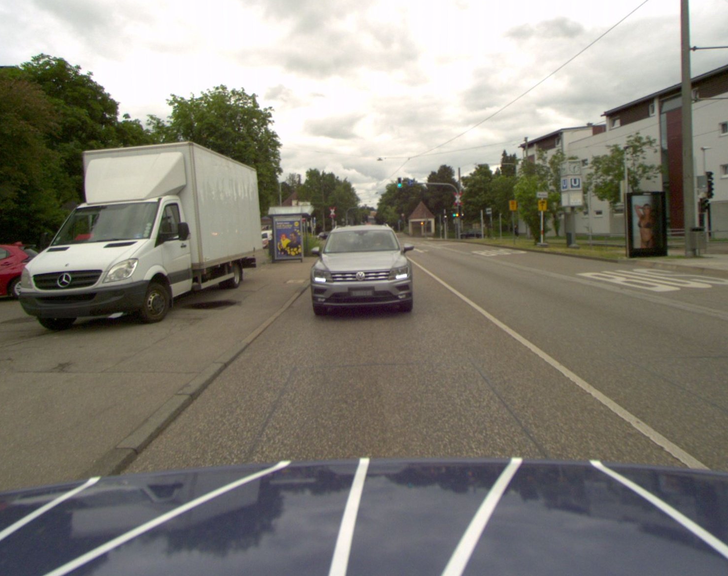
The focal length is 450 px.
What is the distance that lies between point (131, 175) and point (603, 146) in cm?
4222

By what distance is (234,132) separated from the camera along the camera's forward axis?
42975mm

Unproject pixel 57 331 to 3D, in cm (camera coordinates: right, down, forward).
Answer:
(-524, 71, 783)

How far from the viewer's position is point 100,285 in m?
6.86

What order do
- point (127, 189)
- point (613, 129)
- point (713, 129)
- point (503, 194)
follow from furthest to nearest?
point (503, 194) > point (613, 129) > point (713, 129) > point (127, 189)

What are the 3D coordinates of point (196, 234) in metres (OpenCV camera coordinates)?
(-3.41, -1.10, 9.08)

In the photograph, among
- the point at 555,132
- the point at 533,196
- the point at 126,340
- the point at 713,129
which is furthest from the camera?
the point at 555,132

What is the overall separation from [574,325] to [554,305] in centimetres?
183

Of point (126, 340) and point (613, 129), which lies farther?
point (613, 129)

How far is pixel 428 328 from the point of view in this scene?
7615 mm

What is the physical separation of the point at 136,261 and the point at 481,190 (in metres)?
58.6

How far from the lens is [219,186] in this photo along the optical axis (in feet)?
34.4

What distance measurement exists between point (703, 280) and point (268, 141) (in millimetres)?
43042

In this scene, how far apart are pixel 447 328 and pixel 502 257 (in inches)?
650

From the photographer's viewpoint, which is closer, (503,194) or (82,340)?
(82,340)

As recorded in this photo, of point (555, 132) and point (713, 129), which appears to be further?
point (555, 132)

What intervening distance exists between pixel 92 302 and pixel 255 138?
141ft

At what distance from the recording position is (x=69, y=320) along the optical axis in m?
6.84

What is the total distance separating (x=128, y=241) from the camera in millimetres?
7843

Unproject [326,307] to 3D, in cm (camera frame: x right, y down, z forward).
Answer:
(-63, 29, 759)

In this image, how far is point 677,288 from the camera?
10.8 metres

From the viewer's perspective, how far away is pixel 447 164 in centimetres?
7544

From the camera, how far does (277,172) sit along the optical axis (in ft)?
169
